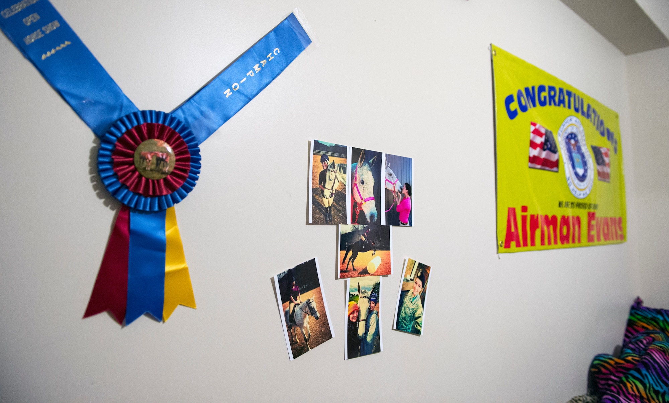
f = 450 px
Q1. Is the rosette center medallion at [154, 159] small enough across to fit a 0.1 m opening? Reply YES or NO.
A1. YES

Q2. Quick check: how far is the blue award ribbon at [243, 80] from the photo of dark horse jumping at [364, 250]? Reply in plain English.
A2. Measured point to point, the blue award ribbon at [243, 80] and the photo of dark horse jumping at [364, 250] are 0.381 m apart.

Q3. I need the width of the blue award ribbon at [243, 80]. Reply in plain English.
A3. From the image, the width of the blue award ribbon at [243, 80] is estimated at 0.064 m.

